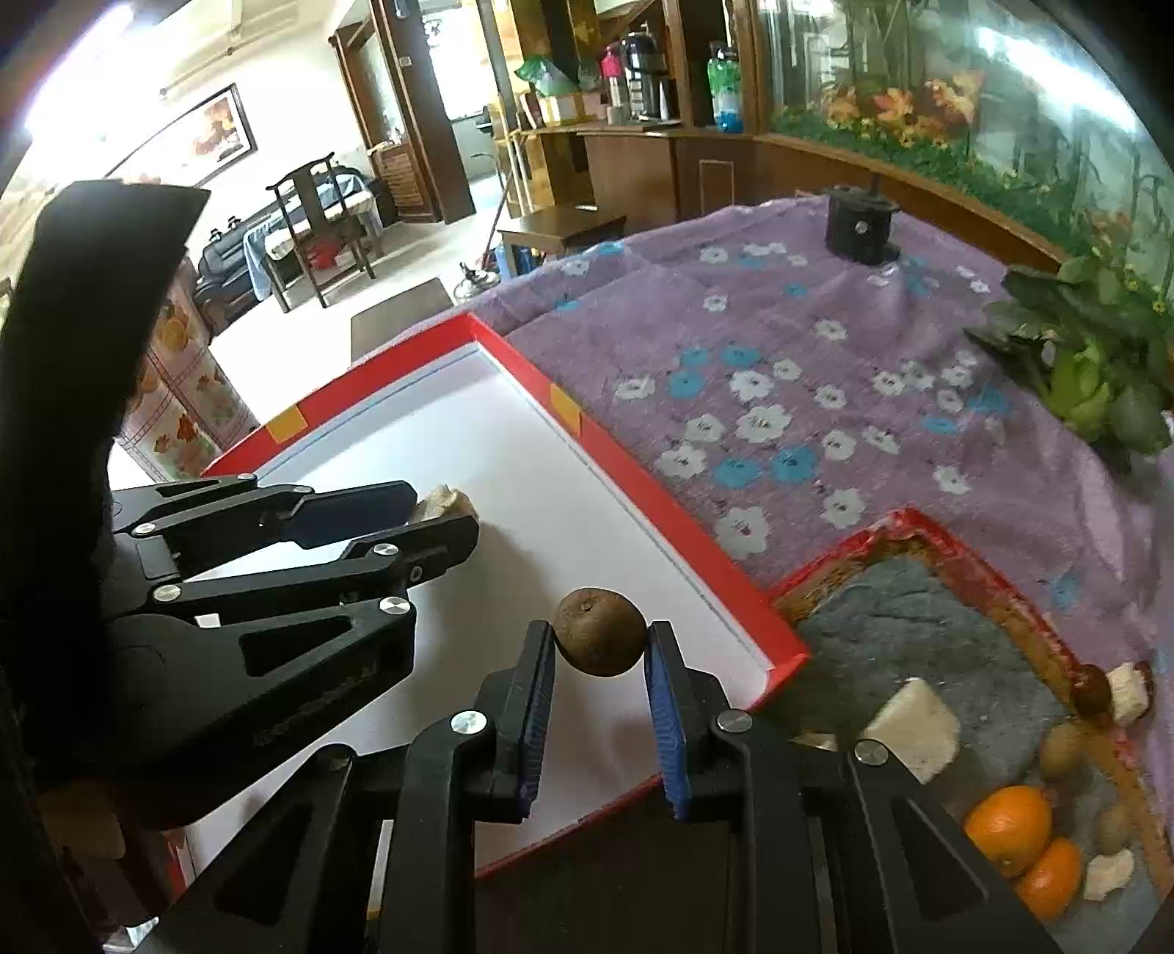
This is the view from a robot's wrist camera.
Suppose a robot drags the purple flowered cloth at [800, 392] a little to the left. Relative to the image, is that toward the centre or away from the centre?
toward the centre
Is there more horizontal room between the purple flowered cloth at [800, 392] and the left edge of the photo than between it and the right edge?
yes
